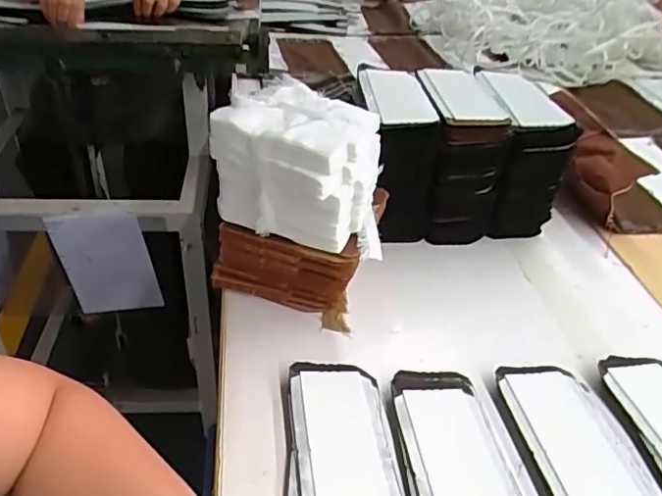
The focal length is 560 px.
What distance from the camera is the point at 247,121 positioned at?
1.544 feet

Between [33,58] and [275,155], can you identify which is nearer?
[275,155]

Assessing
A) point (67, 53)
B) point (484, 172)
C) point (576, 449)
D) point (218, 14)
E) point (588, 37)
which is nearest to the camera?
point (576, 449)

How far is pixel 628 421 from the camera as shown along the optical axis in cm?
47.7

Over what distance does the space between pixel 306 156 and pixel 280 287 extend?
16.0 centimetres

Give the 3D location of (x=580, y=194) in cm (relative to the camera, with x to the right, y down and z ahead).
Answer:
(30.9, -6.6, 71.3)

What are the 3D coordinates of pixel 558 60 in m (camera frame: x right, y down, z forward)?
(0.449, -0.372, 1.133)

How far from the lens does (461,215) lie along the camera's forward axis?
0.648 meters

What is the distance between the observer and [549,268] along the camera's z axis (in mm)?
650

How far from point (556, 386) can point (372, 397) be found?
16.4 centimetres

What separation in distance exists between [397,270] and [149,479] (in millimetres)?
374

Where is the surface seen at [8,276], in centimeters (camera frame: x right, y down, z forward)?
(-67.2, 6.0, 111.7)

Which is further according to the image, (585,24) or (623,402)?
(585,24)

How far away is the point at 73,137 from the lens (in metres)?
1.000

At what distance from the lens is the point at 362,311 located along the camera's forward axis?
56.5cm

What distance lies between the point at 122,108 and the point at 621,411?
39.27 inches

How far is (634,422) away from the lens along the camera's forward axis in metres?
0.474

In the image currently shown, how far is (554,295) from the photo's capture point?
2.009 ft

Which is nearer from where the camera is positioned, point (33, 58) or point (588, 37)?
point (33, 58)

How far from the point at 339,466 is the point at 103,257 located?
2.037 feet

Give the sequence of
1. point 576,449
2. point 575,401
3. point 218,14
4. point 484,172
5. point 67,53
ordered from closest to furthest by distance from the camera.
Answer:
point 576,449 < point 575,401 < point 484,172 < point 67,53 < point 218,14

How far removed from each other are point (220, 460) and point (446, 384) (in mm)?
200

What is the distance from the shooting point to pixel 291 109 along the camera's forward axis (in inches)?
19.45
